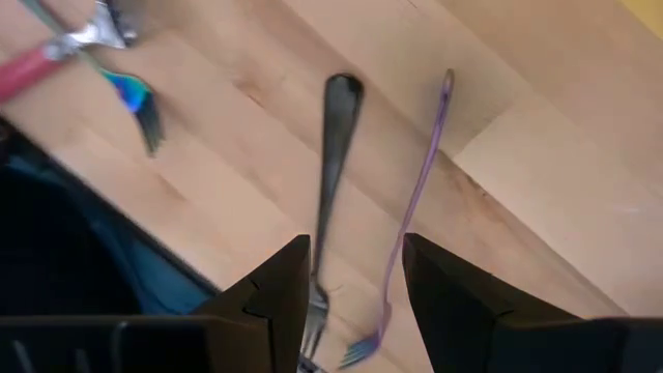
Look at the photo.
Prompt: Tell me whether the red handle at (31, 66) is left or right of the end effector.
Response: Left.

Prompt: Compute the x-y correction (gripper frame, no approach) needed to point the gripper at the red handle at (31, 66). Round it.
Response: Left: 8 in, up: 2 in.

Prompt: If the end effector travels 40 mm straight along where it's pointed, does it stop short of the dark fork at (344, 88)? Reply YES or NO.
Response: YES.

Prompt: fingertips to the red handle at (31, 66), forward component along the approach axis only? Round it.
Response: About 5 in.

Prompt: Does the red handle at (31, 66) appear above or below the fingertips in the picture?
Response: Above.

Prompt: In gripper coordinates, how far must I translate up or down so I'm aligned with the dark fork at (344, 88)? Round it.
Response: Up: 2 in.

